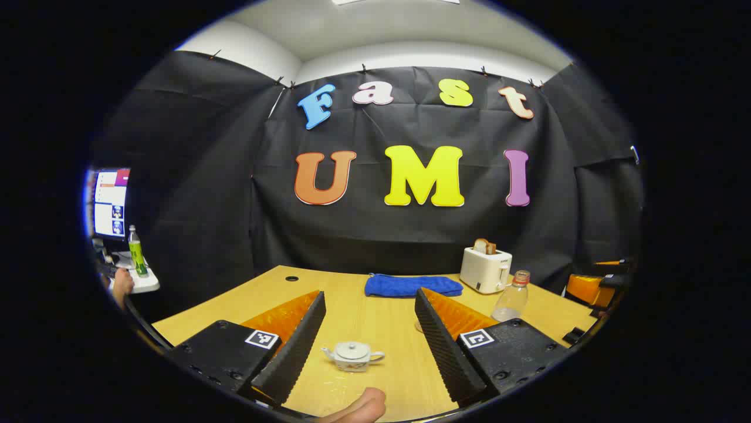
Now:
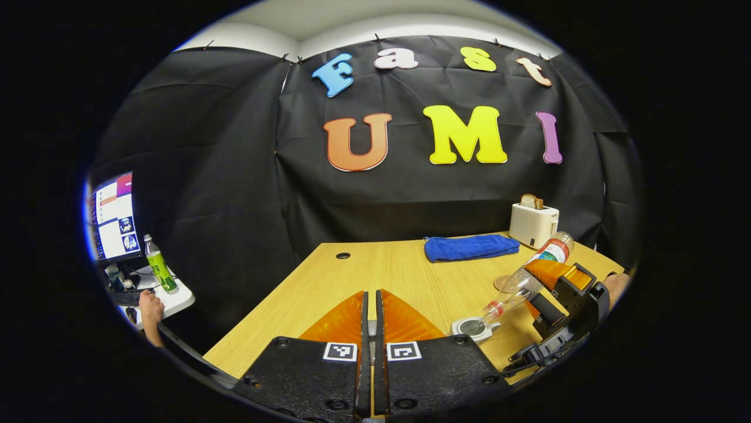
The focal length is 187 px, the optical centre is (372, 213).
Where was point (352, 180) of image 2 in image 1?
[312, 212]
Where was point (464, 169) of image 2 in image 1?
[417, 211]
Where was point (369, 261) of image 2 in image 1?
[312, 286]
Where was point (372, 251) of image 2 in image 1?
[318, 279]
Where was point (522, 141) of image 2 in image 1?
[484, 182]
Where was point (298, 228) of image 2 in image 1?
[262, 249]
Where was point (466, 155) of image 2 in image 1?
[420, 198]
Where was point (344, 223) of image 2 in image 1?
[301, 251]
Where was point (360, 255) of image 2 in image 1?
[306, 280]
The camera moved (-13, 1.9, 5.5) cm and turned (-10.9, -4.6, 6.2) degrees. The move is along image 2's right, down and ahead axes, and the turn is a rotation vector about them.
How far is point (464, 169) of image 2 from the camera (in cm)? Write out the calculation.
Same point in image 1: (417, 211)
Lens distortion: too large to triangulate
Depth by eye ≈ 65.4 cm
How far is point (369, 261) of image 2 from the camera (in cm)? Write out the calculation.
Same point in image 1: (312, 286)
Lens distortion: too large to triangulate
Depth by eye ≈ 58.3 cm
